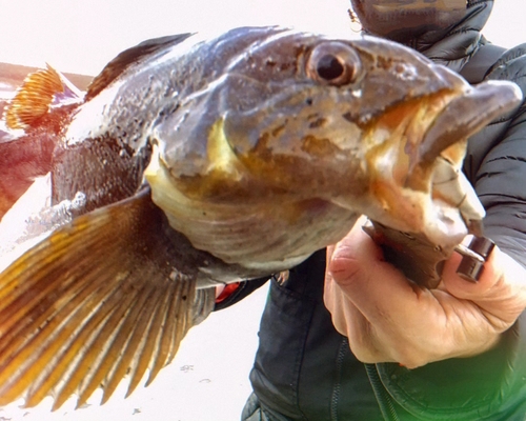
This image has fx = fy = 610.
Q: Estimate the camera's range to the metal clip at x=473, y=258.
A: Close to 34.3 cm.
